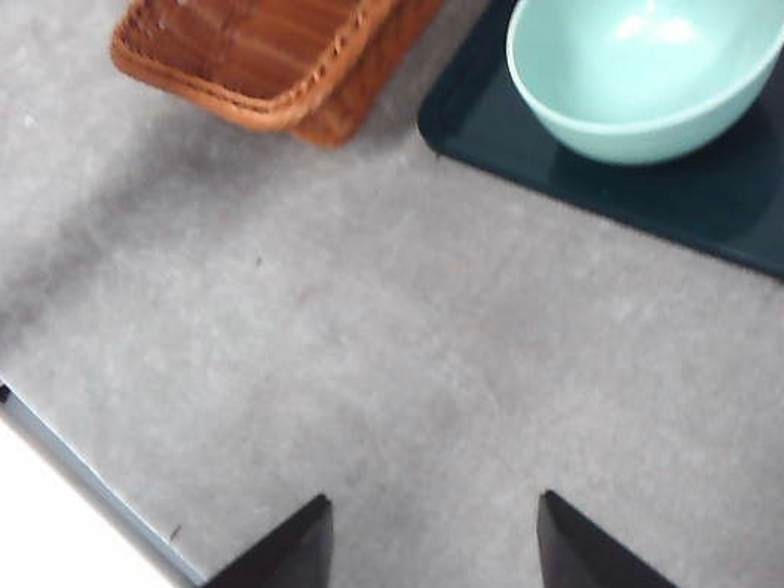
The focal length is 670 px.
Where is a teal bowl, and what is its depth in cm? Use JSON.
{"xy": [633, 80], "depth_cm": 34.5}
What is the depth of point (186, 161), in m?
0.453
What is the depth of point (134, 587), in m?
0.345
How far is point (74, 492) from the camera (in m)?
0.383
